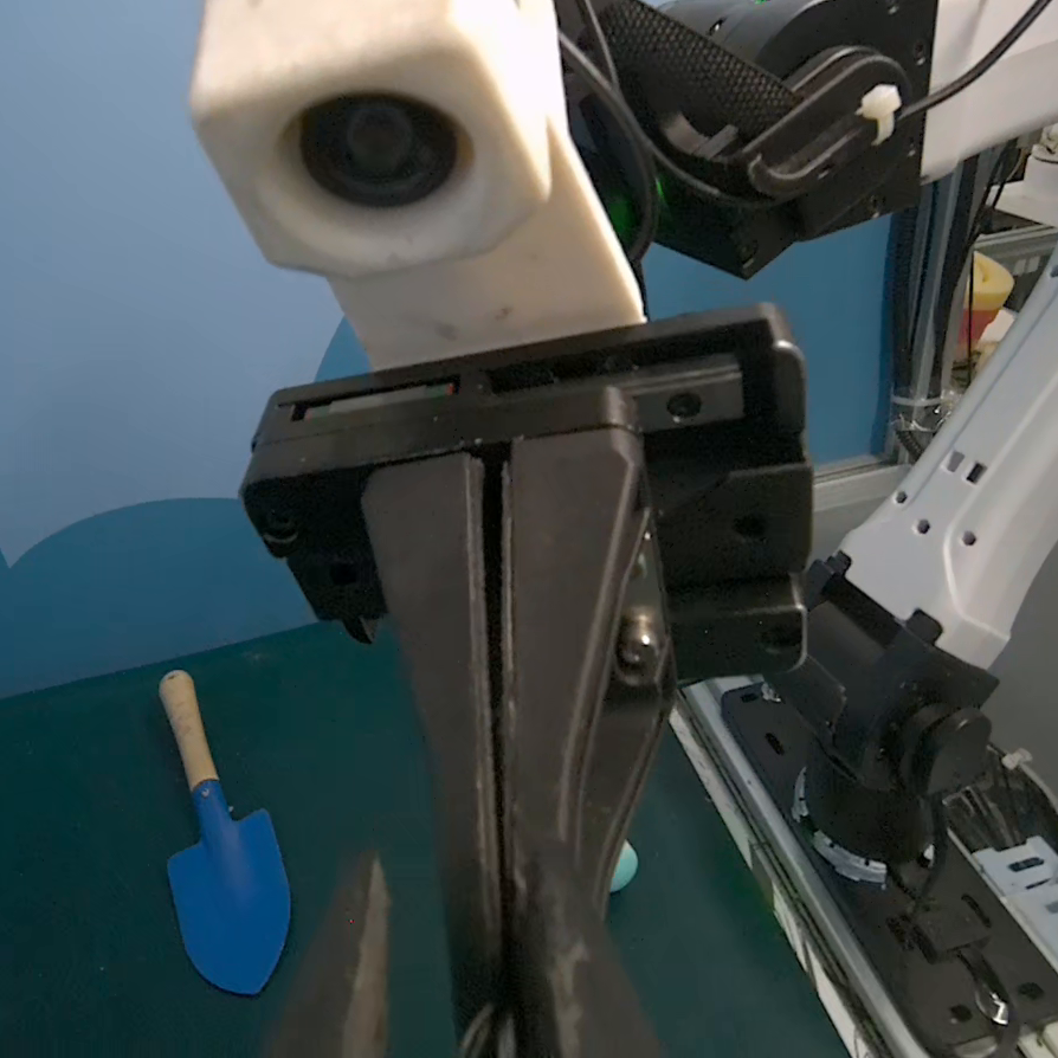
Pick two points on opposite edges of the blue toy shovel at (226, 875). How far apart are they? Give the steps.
Real span ≈ 20.0 cm
Opposite edges: (177, 671), (255, 993)
Span in pixels = sqrt((255 - 177)^2 + (993 - 671)^2) = 331 px
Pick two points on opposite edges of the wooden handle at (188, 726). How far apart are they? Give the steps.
Real span ≈ 7.7 cm
Opposite edges: (171, 671), (205, 781)
Span in pixels = sqrt((205 - 171)^2 + (781 - 671)^2) = 115 px
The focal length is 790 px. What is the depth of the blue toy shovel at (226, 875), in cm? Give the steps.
Distance = focal length * real span / span in pixels = 790 * 20.0 / 331 = 47.7 cm
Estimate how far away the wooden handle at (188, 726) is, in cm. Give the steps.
Distance = focal length * real span / span in pixels = 790 * 7.7 / 115 = 52.9 cm
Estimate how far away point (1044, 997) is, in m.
0.355
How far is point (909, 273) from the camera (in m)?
0.651
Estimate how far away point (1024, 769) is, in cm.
45.5
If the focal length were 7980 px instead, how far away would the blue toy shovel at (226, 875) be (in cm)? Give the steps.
Distance = focal length * real span / span in pixels = 7980 * 20.0 / 331 = 482.2 cm
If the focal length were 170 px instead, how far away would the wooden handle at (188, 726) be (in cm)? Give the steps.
Distance = focal length * real span / span in pixels = 170 * 7.7 / 115 = 11.4 cm
